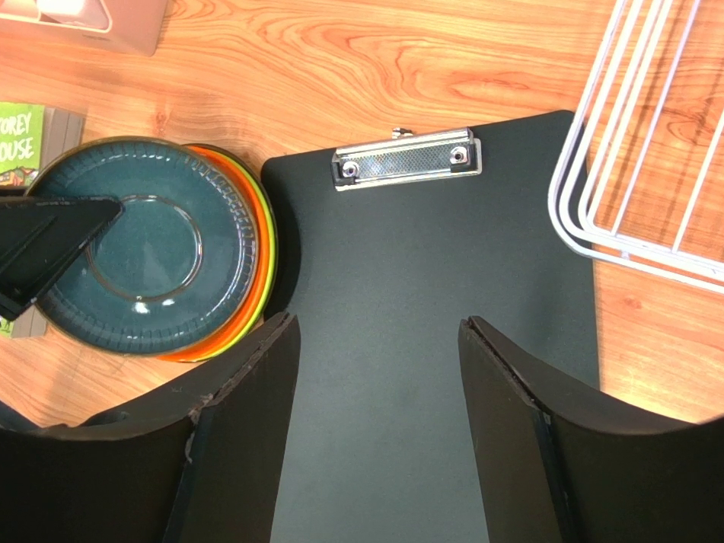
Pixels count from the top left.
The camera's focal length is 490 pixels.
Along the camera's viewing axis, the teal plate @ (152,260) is 12.3 inches out.
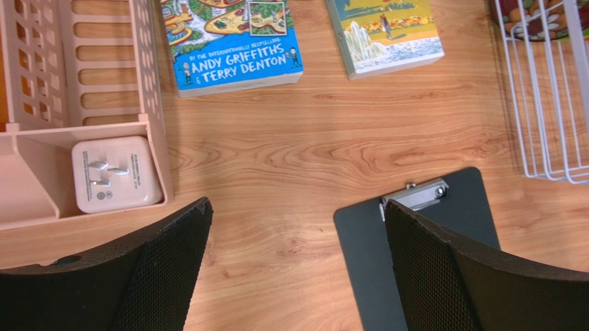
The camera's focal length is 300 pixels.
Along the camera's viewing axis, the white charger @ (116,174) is 9.1 inches out.
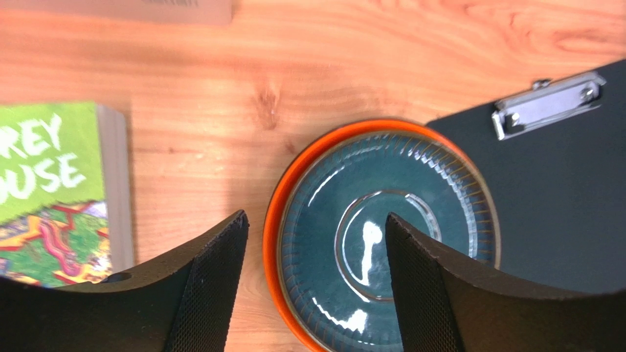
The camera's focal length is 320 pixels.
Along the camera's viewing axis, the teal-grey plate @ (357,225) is 7.6 inches out.
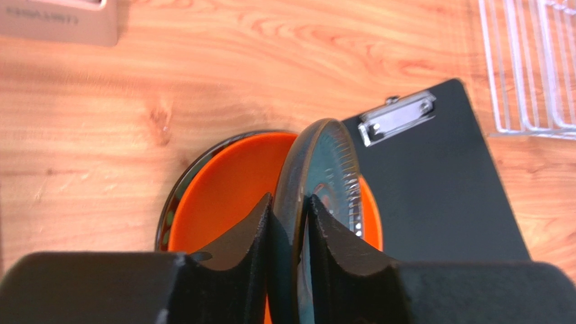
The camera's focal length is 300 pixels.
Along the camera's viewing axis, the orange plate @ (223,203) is 7.6 inches out.
